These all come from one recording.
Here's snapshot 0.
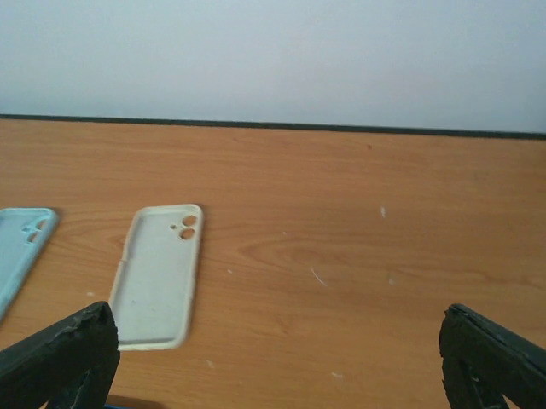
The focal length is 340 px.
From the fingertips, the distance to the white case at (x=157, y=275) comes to 25.7 cm.
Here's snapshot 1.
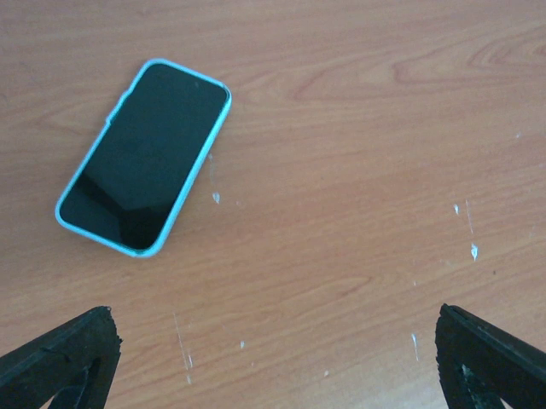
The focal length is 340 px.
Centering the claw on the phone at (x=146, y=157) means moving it 9.4 cm left and 0.1 cm up.
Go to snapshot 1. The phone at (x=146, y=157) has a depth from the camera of 24.4 cm.
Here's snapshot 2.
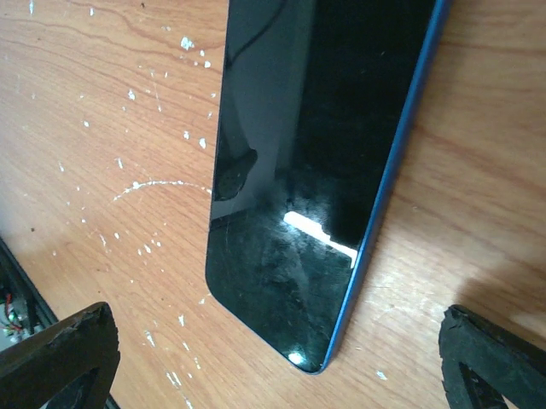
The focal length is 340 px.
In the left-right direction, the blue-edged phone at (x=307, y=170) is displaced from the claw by 0.9 cm right.
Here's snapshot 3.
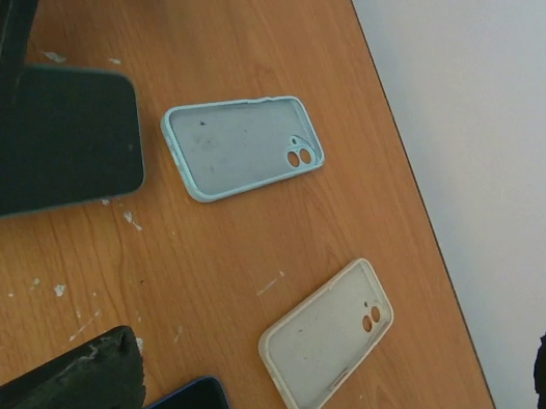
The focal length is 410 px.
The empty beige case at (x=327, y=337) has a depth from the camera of 35.3 cm.
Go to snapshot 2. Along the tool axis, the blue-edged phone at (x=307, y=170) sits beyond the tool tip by 3.0 cm.
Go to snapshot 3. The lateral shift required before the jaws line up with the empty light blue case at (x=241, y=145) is 8.2 cm left.
